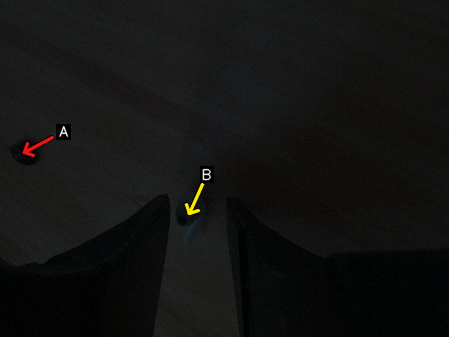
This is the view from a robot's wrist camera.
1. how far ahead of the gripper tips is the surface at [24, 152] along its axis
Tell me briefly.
Around 6.3 cm forward.
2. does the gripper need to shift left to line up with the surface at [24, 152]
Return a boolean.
True
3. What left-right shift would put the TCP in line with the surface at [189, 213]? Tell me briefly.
Best guess: 0.6 cm to the left.
